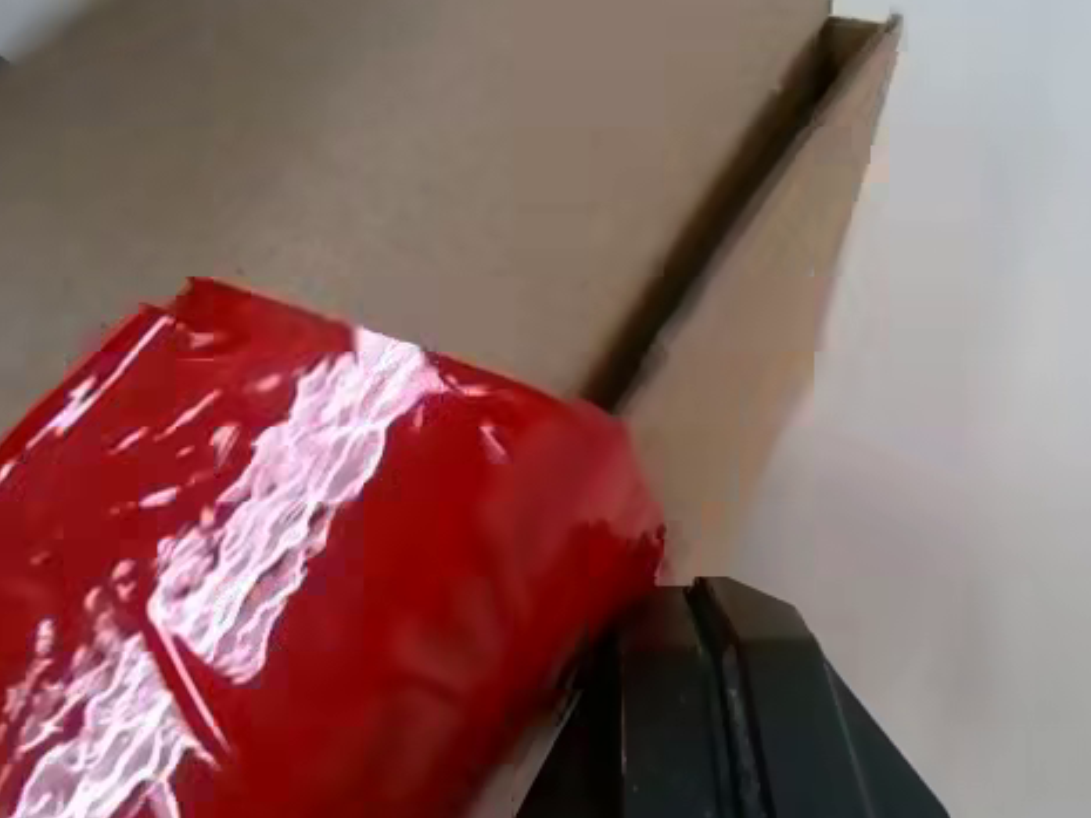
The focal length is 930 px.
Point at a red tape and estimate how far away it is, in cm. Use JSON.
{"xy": [266, 680], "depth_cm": 6.2}
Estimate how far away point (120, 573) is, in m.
0.06
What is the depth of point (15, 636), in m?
0.06
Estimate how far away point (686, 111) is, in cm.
9.0
